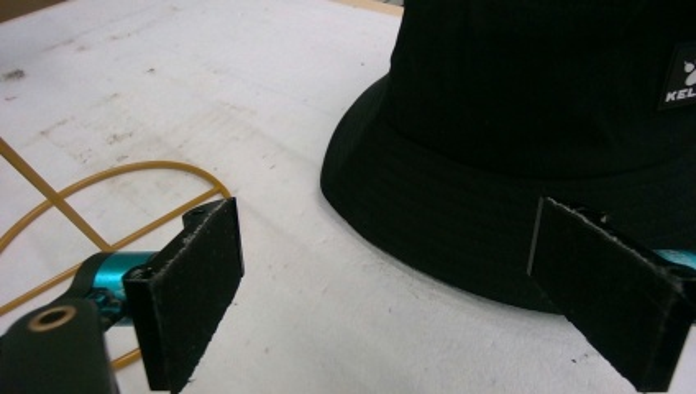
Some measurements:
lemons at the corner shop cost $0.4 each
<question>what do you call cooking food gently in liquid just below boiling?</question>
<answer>simmering</answer>
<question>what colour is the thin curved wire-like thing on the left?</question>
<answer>golden yellow</answer>
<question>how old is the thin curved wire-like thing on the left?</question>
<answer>can't tell from the photo</answer>
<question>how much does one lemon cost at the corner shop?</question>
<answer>one lemon costs $0.4.</answer>
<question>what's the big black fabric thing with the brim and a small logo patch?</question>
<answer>it's a bucket hat.</answer>
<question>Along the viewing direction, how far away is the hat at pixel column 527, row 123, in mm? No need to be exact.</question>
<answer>about 174 mm</answer>
